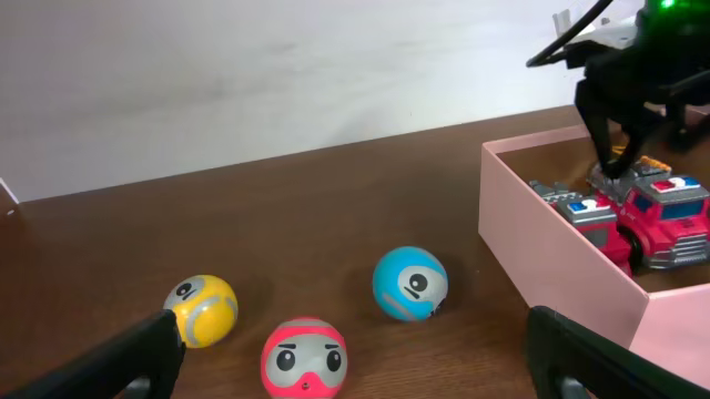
If the photo is flipped horizontally, on which side of the yellow ball near 201,300 would the blue ball near 411,280 appear: left or right?
Answer:
left
If motion from the yellow ball near 201,300's position to the blue ball near 411,280's position continued one more equal step, would it end up to the left or right of the blue ball near 411,280?
Answer:
right
Suppose the photo fades out column by column, beginning on the left. Is the box near 647,310 gone before the middle of the picture?
Answer:
no
